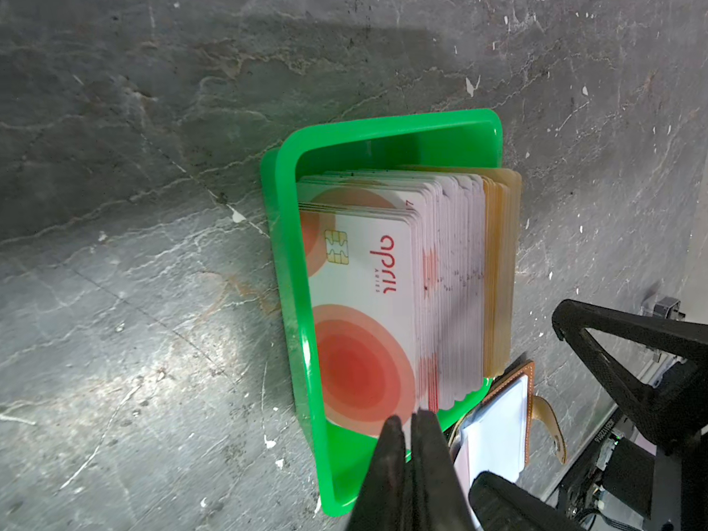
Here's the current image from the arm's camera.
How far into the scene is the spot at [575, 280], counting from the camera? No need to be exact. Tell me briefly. Roughly 31 centimetres from the viewpoint.
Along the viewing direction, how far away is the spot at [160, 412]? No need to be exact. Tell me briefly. 15 centimetres, roughly.
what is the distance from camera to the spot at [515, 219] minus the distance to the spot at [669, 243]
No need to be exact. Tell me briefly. Around -30 centimetres, I think.
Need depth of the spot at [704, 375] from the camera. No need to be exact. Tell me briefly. Roughly 15 centimetres from the viewpoint.
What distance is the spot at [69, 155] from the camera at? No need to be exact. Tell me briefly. Roughly 11 centimetres from the viewpoint.
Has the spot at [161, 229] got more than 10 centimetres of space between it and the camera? Yes.
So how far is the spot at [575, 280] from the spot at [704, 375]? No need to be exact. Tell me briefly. Around 17 centimetres, point to point.
